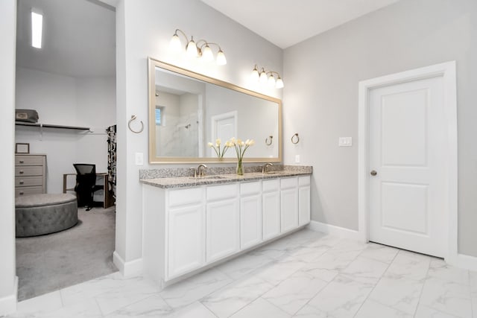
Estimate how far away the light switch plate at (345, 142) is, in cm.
306.2
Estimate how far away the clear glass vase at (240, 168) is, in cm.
292.6
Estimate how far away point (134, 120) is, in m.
2.11
